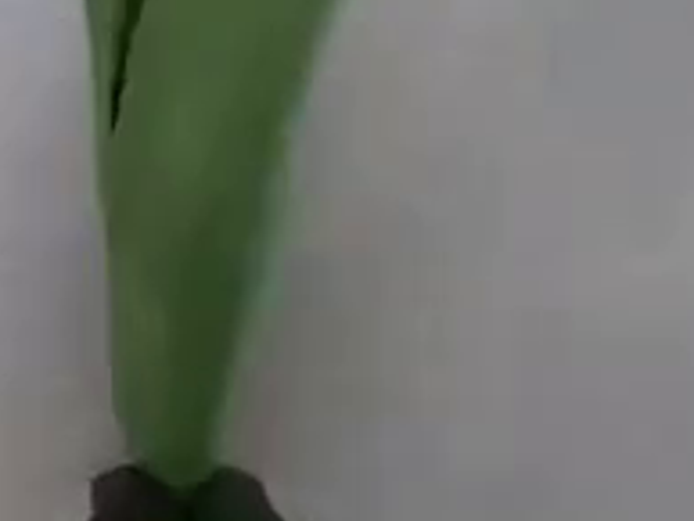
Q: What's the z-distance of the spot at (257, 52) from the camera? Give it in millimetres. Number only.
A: 117
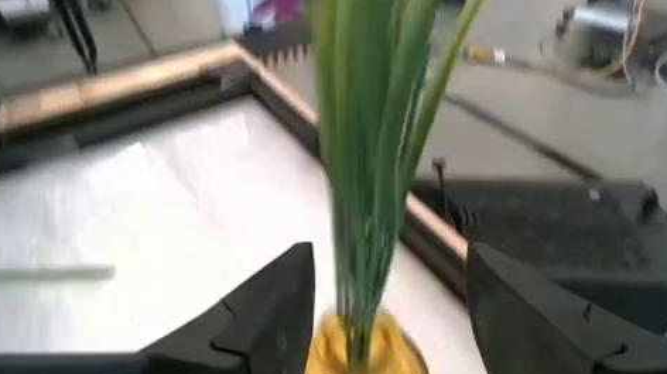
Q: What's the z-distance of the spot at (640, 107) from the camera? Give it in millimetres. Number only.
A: 2192
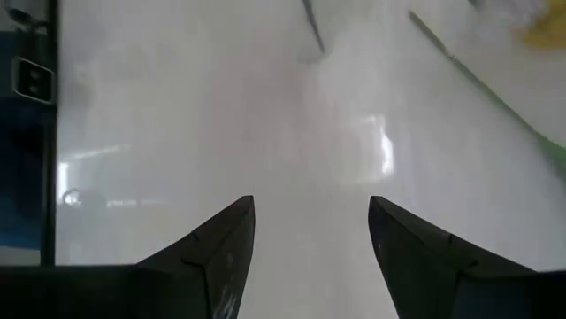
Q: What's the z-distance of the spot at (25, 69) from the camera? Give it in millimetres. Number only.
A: 318
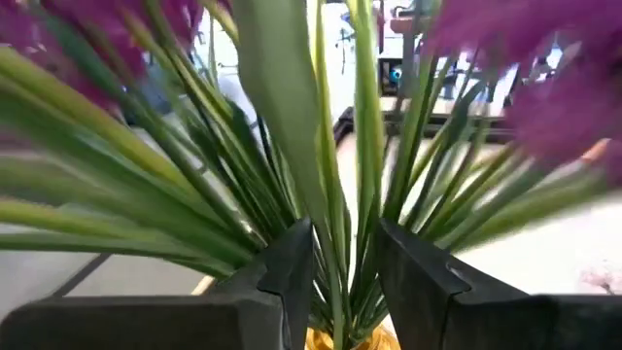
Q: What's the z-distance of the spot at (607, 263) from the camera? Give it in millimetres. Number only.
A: 248
